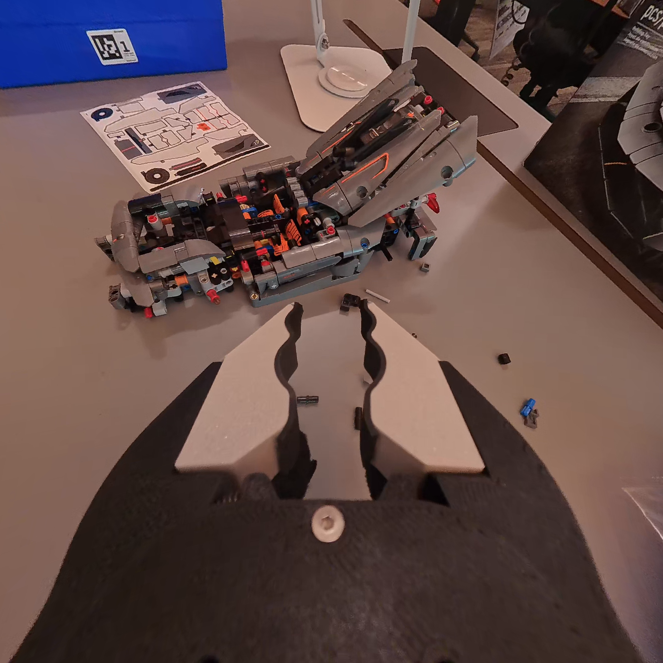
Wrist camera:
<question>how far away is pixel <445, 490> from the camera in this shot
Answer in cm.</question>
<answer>5.8 centimeters</answer>
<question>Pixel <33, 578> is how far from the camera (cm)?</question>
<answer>15.0 centimeters</answer>
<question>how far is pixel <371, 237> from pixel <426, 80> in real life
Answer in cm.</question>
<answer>41.5 centimeters</answer>
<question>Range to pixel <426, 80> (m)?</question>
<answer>0.451 meters</answer>
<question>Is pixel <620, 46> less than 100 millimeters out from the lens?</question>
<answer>no</answer>
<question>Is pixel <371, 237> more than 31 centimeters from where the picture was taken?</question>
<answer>no</answer>
